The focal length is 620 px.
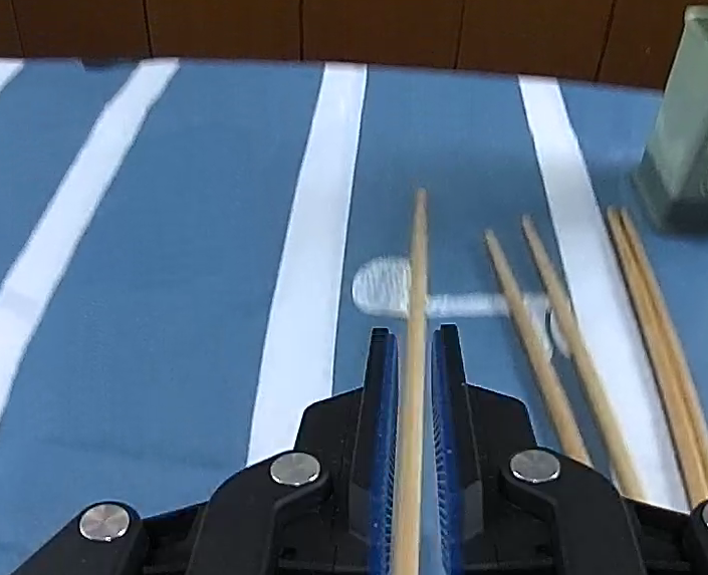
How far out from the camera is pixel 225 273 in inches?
10.64

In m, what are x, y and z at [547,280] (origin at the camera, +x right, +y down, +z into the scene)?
(0.086, -0.002, 0.267)

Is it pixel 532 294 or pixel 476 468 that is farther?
pixel 532 294

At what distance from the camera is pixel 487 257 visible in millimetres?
281

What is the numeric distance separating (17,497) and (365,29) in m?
1.343

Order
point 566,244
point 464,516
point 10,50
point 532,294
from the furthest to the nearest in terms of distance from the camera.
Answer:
point 10,50 > point 566,244 > point 532,294 > point 464,516

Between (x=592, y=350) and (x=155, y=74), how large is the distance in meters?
0.316

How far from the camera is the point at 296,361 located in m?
0.240

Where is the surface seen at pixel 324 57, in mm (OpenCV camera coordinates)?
(-75, -542, 1403)

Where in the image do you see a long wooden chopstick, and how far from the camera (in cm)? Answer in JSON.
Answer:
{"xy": [418, 263], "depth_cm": 26.9}

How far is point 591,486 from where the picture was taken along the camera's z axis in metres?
0.075

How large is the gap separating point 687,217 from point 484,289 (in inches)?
4.76

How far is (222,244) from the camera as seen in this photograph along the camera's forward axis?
0.927ft

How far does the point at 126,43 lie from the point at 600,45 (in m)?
1.177

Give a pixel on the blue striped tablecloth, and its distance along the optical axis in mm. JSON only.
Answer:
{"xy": [96, 303], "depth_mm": 255}

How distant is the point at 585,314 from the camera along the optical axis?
0.259m

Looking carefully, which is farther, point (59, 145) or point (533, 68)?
point (533, 68)

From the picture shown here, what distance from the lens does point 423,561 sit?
0.615 feet

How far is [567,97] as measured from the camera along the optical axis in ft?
1.243
